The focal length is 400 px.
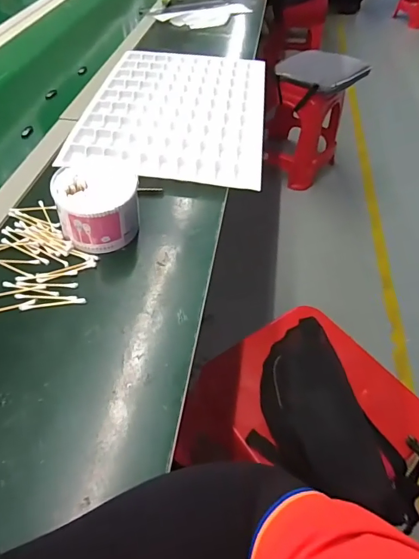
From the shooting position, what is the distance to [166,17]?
1.091 m

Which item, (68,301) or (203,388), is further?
(203,388)

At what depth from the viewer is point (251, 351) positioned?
0.767m

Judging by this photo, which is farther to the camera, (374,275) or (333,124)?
(333,124)

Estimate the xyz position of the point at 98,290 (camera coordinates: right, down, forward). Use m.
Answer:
(-0.135, 0.012, 0.478)

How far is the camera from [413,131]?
2.350 metres

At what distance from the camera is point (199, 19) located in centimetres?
108.3

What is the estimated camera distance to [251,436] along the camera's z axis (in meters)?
0.667

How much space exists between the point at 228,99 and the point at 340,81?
3.199ft

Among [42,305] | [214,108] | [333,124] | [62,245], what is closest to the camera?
[42,305]

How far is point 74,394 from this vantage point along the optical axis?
1.333ft

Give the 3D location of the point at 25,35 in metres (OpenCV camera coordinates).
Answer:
(-0.546, -0.723, 1.080)

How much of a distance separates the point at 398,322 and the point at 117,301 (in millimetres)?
1149

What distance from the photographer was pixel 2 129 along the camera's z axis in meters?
1.106

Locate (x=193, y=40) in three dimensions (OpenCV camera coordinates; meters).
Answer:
(-0.043, -0.658, 1.044)

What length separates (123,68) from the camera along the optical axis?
842 mm

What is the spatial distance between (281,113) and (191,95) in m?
1.388

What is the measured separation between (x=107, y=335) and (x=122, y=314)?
0.149 ft

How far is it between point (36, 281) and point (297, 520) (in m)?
0.363

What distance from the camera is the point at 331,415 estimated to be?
0.638 meters

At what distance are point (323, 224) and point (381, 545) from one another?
1255 mm

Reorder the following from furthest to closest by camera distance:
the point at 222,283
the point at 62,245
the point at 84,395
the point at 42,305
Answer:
the point at 222,283 → the point at 62,245 → the point at 42,305 → the point at 84,395

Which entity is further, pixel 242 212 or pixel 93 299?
pixel 242 212
